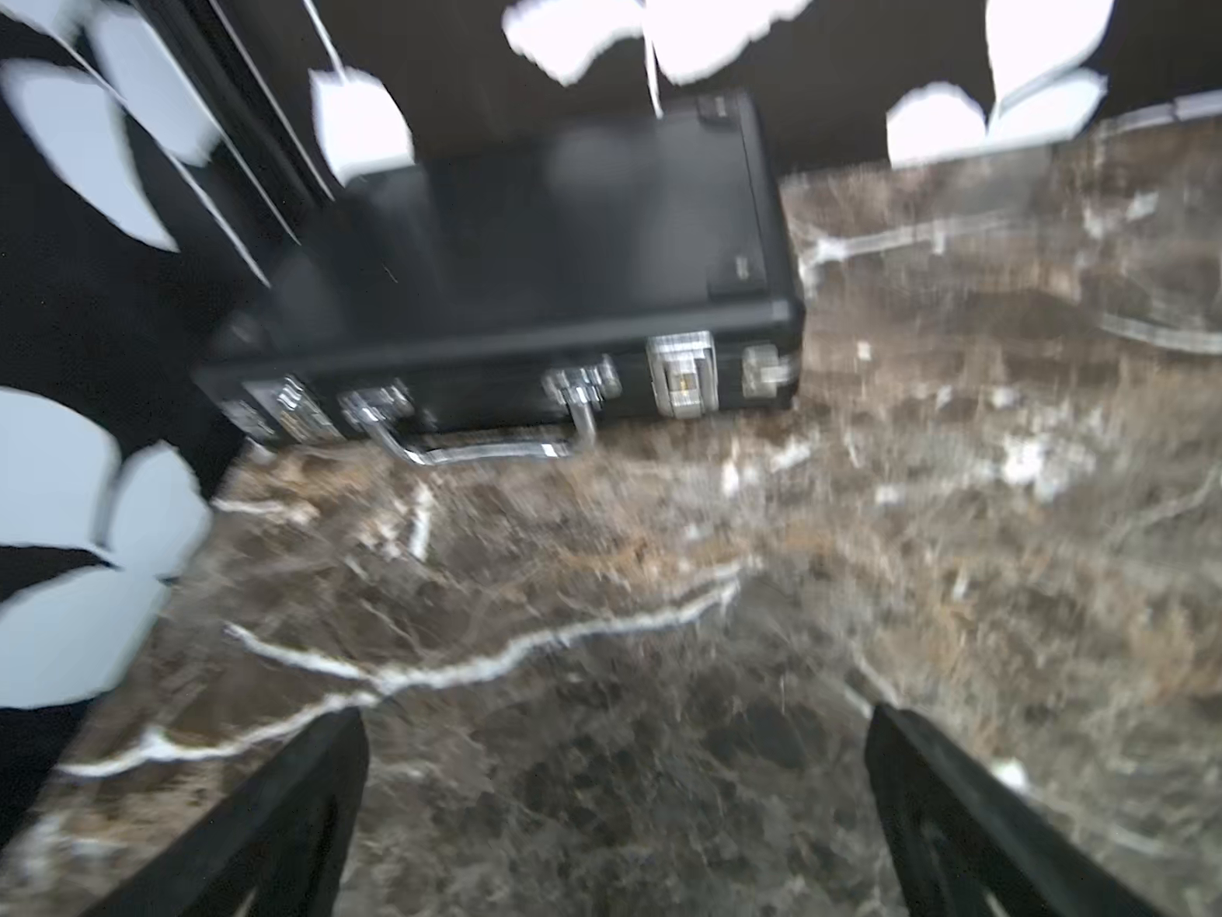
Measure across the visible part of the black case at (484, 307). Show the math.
Actual span ≈ 29.5 cm
Edge pixels: (199, 369), (791, 241)
Span in the image = √((791 − 199)² + (369 − 241)²) = 606 px
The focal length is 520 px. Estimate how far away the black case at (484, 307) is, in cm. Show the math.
Distance from the camera = focal length × actual span / span in the image = 520 × 29.5 / 606 = 25.3 cm
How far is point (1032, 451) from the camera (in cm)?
21.2
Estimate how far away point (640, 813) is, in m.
0.164
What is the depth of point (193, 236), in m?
0.358
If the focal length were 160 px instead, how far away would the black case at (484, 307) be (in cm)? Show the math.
Distance from the camera = focal length × actual span / span in the image = 160 × 29.5 / 606 = 7.8 cm
